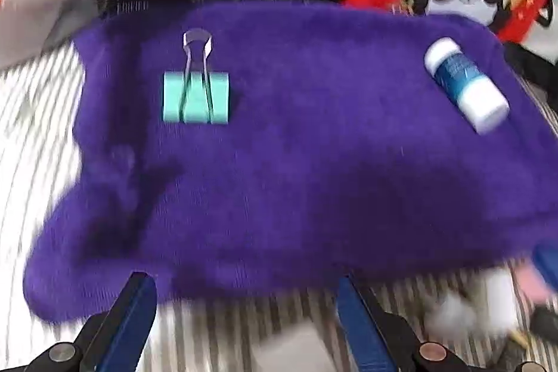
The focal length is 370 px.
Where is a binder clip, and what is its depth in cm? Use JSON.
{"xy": [195, 96], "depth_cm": 22.3}
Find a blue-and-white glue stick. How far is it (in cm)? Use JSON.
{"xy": [480, 101], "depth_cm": 22.7}
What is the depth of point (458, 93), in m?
0.24
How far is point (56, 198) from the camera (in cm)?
20.1
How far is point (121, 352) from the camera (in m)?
0.08
